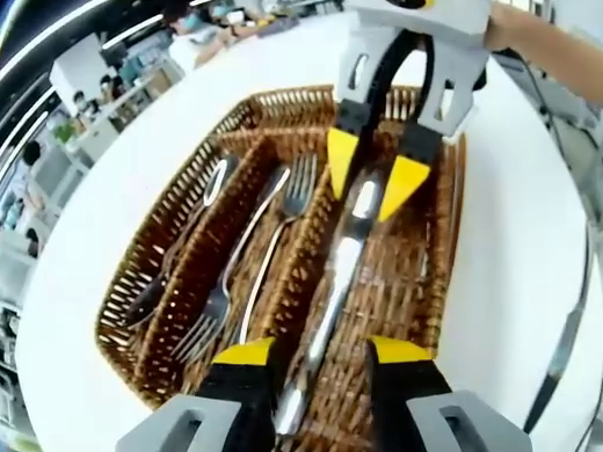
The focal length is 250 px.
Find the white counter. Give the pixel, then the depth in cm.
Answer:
(520,288), 12.6 cm

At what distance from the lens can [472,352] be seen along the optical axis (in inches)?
4.61

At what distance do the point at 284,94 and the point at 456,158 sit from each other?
22.1 centimetres

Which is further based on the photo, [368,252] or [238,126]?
[238,126]

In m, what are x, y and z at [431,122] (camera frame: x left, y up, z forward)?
(-0.073, 0.060, 0.116)

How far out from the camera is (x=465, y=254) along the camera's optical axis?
0.16 m

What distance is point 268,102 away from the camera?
305mm

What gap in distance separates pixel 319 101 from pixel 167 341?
30.0 cm

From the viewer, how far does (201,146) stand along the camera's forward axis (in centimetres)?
25.9

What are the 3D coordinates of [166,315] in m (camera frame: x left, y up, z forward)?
(0.099, -0.064, 0.151)

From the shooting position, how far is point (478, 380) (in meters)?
0.10

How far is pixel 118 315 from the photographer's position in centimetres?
17.7

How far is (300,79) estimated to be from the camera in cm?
41.8

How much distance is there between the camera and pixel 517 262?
13.7 cm

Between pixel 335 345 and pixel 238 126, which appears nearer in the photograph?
pixel 335 345

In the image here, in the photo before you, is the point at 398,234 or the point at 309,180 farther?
the point at 309,180

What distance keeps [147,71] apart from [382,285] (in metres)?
3.53

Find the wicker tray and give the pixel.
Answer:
[427, 299]

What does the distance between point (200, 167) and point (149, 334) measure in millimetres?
189

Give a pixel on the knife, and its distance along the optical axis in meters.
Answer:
(334, 288), 0.168 meters
